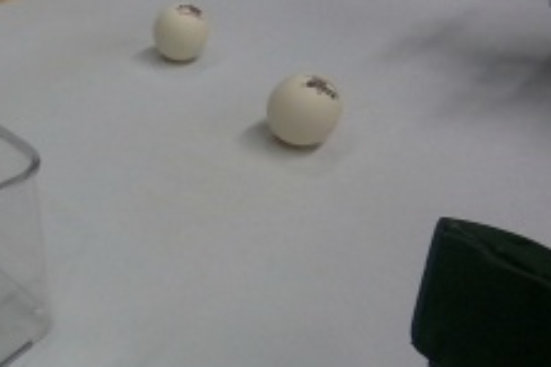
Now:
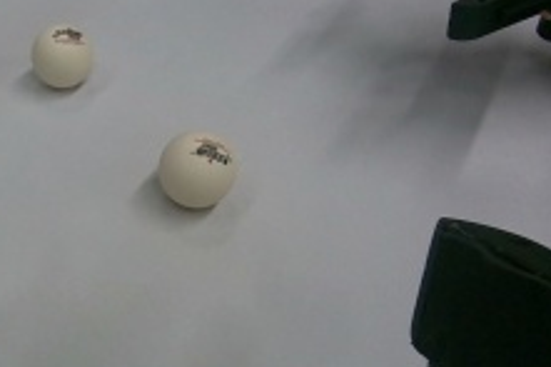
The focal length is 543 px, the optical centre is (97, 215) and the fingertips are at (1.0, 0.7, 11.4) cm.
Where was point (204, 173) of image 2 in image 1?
[312, 105]
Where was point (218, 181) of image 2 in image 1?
[324, 114]
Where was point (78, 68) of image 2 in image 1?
[195, 41]
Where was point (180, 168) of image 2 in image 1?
[289, 100]
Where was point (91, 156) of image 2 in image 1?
[201, 107]
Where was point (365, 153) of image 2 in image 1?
[466, 123]
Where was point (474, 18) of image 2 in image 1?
out of view
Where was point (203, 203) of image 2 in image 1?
[308, 140]
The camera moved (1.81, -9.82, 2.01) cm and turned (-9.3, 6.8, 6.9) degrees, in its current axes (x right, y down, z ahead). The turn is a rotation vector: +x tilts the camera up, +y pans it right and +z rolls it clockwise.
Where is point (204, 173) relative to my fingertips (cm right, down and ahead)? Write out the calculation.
Same point in image 1: (312, 105)
Lens distortion: small
Without the rotation = (312, 105) rotated by (9.3, -6.8, -6.9) degrees = (229, -6)
Shift in y = -6 - 173 = -179 px
Pixels from centre = -6 - 215 = -221 px
Depth = (focal length · move down - pixels from centre · move ahead) / shift = (543 · (-9.82) - (-221) · 2.01) / (-179) = (-5332.26 - (-444.21)) / (-179) = -4888.05 / (-179) = 27.3 cm
Right of the camera = (x - centre x) · depth / focal length = (204 - 97) · 27.3 / 543 = 5.4 cm
Down from the camera = (y - centre y) · depth / focal length = (173 - 215) · 27.3 / 543 = -2.1 cm
Offset = (right, down, depth) - fingertips = (5.4, -2.1, 27.3) - (1.0, 0.7, 11.4) = (4.4, -2.8, 15.9) cm
Between the fingers? no
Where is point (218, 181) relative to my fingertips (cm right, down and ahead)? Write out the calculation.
Same point in image 1: (324, 114)
Lens distortion: small
Without the rotation = (324, 114) rotated by (9.3, -6.8, -6.9) degrees = (241, 2)
Shift in y = 2 - 181 = -179 px
Pixels from centre = 2 - 215 = -213 px
Depth = (focal length · move down - pixels from centre · move ahead) / shift = (543 · (-9.82) - (-213) · 2.01) / (-179) = (-5332.26 - (-428.13)) / (-179) = -4904.13 / (-179) = 27.4 cm
Right of the camera = (x - centre x) · depth / focal length = (218 - 97) · 27.4 / 543 = 6.1 cm
Down from the camera = (y - centre y) · depth / focal length = (181 - 215) · 27.4 / 543 = -1.7 cm
Offset = (right, down, depth) - fingertips = (6.1, -1.7, 27.4) - (1.0, 0.7, 11.4) = (5.1, -2.4, 16.0) cm
Between the fingers? no
